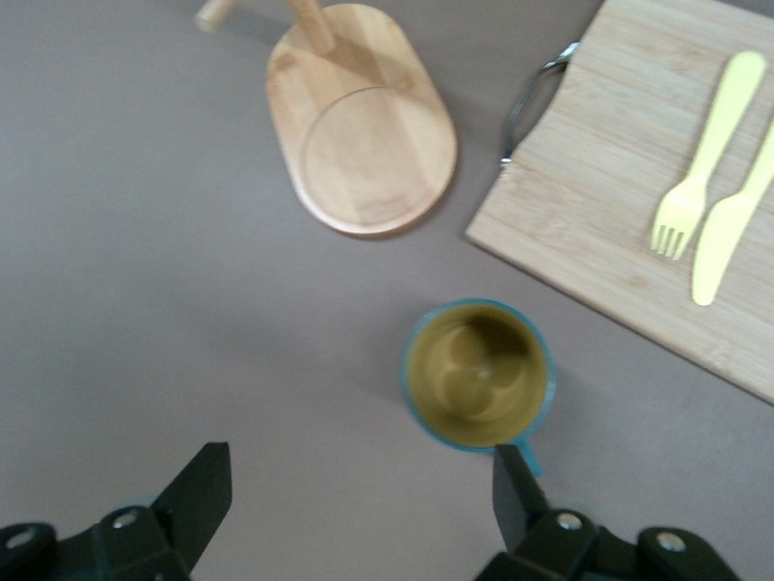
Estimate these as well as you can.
How wide do my fingers need to spread to hold the cup at (477, 366) in cm? Don't use digits.
=> Eight centimetres
please estimate depth for the cup at (477, 366)
Answer in cm. Don't use digits.
=> Thirty-two centimetres
